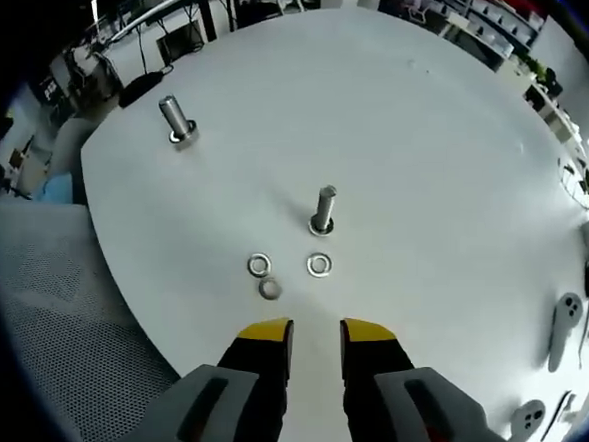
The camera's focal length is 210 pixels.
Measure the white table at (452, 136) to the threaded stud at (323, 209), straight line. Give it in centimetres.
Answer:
approx 23.8cm
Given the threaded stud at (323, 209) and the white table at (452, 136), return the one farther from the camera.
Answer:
Looks like the white table.
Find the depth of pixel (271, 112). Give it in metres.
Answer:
That's 0.226m.
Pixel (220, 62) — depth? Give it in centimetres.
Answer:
Maybe 29.7cm.
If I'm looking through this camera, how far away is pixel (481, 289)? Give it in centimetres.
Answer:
14.1cm.
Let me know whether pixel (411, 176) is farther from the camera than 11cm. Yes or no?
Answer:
Yes
